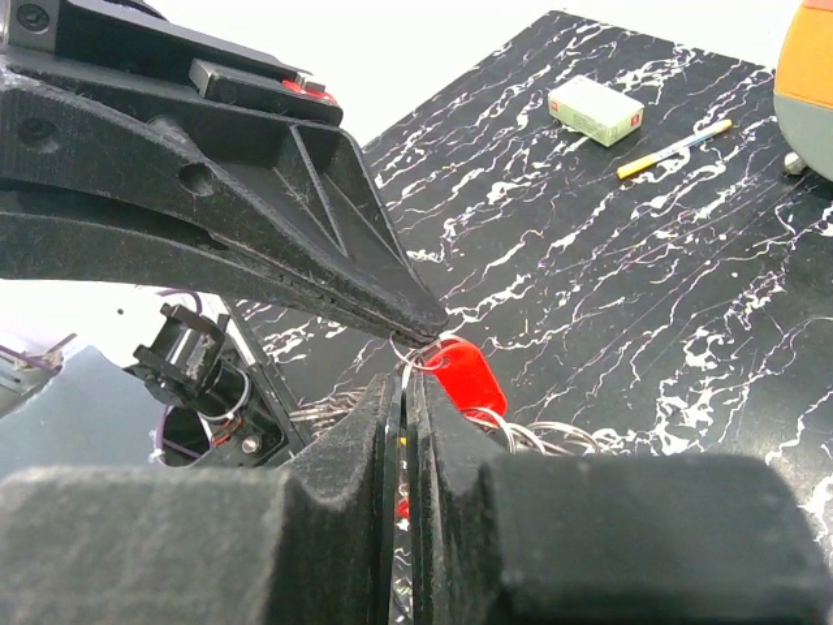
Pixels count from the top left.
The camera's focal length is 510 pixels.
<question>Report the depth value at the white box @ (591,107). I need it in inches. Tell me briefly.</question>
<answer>The white box @ (591,107) is at a depth of 25.0 inches.</answer>
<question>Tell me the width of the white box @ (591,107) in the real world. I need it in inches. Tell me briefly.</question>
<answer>The breadth of the white box @ (591,107) is about 2.4 inches.</answer>
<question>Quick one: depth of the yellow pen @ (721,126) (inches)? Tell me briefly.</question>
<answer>The camera is separated from the yellow pen @ (721,126) by 23.2 inches.</answer>
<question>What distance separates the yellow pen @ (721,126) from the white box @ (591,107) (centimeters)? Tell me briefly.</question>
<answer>Measured point to point, the yellow pen @ (721,126) and the white box @ (591,107) are 15.0 centimeters apart.</answer>
